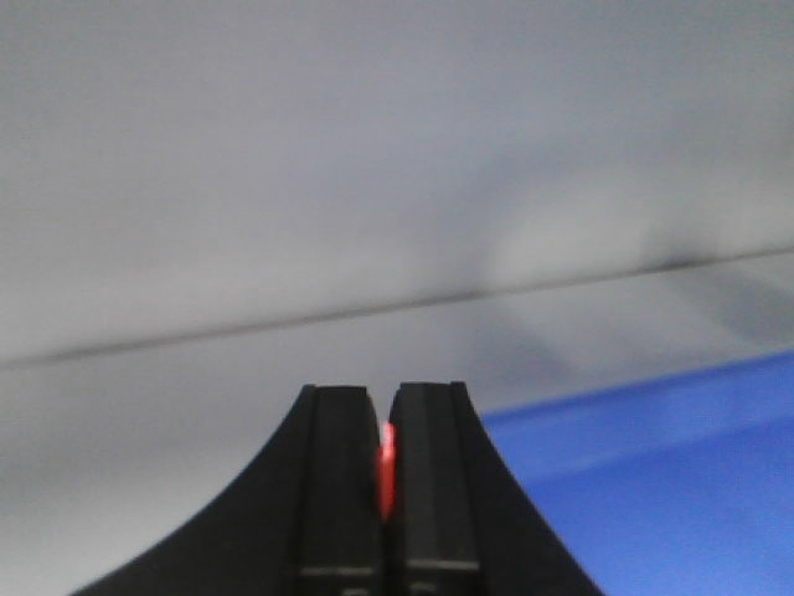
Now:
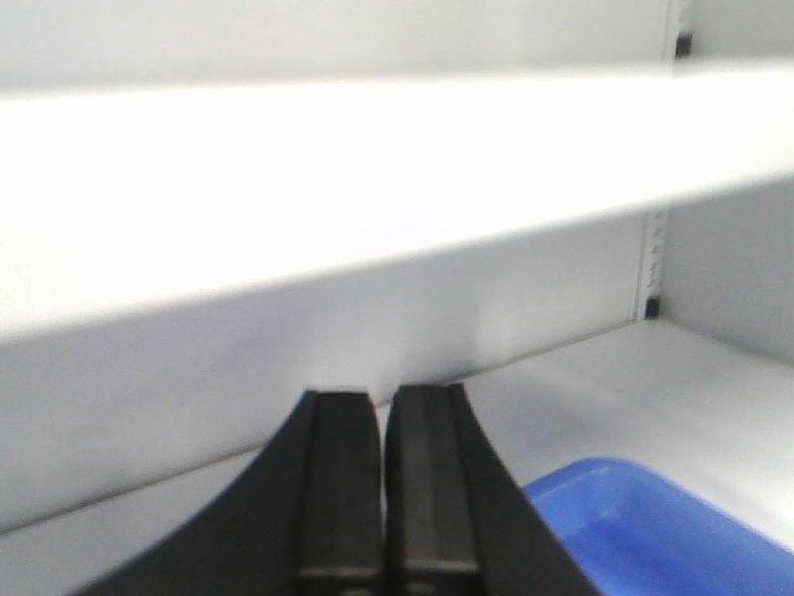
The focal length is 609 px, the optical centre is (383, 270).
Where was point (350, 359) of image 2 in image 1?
[554, 232]
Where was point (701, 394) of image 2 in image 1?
out of view
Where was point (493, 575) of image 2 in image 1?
on the gripper
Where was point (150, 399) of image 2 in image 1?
[374, 237]
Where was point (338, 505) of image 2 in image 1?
on the gripper
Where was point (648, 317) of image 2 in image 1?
out of view
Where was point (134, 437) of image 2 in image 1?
[357, 269]
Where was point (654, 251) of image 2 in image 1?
out of view
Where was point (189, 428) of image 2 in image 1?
[402, 271]
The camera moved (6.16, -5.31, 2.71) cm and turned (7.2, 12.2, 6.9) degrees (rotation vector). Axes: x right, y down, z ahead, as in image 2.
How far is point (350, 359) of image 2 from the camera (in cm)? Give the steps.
Same point in image 1: (554, 232)
Lens distortion: small
Without the rotation = (554, 232) rotated by (-7.2, -12.2, -6.9) degrees = (419, 297)
Disparity in x = 419 - 350 = 69 px
Pixels from centre = 419 - 383 = 36 px
Depth = (focal length * move right - pixels from centre * move ahead) / disparity = (609 * 6.16 - 36 * 2.71) / 69 = (3751.44 - 97.56) / 69 = 3653.88 / 69 = 53.0 cm
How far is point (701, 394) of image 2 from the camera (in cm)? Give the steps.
Same point in image 1: out of view, so can't triangulate
Depth ≈ 55.5 cm
